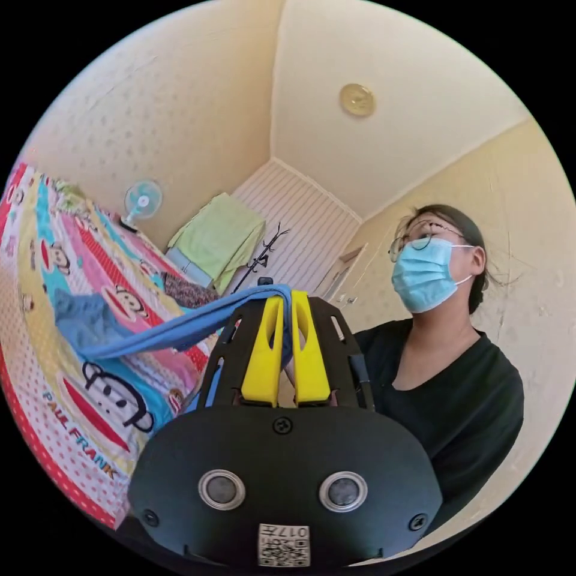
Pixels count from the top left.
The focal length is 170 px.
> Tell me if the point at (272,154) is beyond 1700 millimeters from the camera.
yep
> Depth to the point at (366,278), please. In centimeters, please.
roughly 151.3 centimeters
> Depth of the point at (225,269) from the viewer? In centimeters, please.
roughly 226.0 centimeters
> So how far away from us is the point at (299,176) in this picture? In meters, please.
roughly 2.696 meters
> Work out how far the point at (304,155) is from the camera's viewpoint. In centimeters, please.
roughly 220.3 centimeters
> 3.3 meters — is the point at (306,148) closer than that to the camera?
yep
